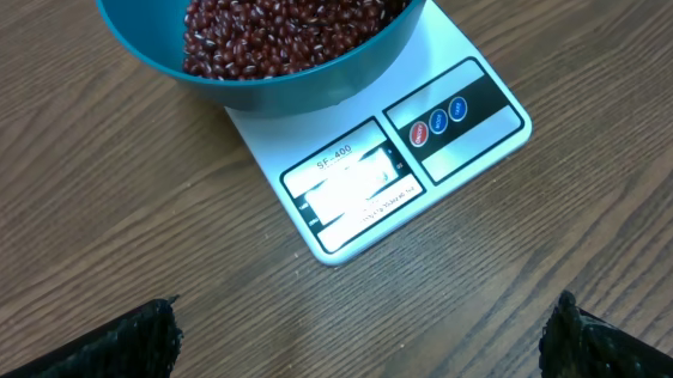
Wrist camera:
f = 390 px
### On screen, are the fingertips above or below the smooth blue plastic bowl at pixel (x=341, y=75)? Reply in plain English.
The fingertips appear below the smooth blue plastic bowl at pixel (x=341, y=75) in the image.

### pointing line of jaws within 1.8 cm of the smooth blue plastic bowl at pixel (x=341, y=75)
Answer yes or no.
no

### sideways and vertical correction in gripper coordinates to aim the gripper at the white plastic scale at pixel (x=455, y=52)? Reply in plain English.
Move the gripper 6 cm right and 4 cm up.

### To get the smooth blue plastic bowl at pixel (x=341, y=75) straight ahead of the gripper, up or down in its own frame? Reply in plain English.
Move the gripper up.

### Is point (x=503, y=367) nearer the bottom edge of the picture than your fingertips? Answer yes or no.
Yes.

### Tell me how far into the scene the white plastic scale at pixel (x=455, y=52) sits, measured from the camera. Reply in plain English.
Looks like 24 cm.

